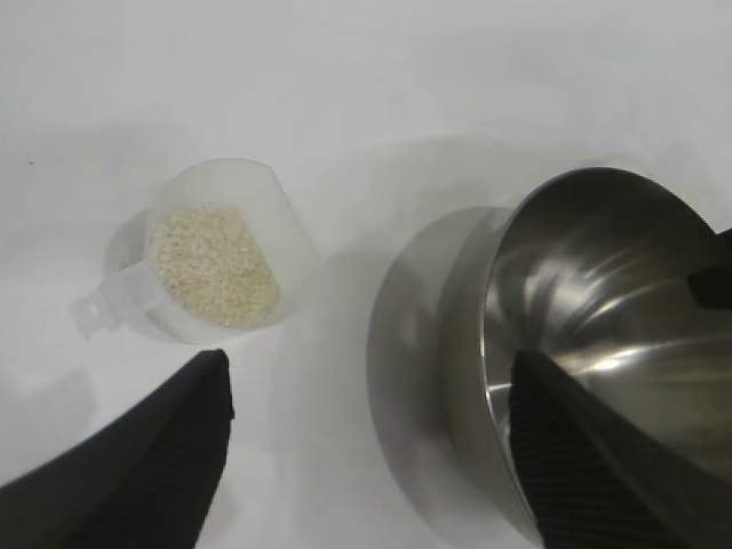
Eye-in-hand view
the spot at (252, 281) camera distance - 26.7 cm
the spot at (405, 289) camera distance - 35.2 cm
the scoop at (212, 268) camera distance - 26.0 cm
